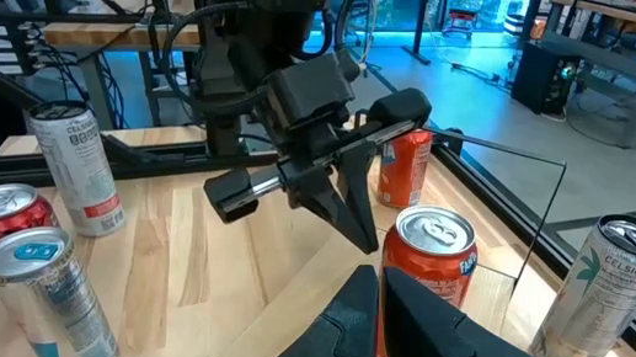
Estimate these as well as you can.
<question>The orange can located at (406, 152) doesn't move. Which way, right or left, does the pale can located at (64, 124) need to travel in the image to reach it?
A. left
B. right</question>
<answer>B</answer>
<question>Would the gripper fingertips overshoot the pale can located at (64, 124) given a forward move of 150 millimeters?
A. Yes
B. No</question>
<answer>B</answer>
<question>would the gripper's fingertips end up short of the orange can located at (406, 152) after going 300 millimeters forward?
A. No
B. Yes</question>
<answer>B</answer>
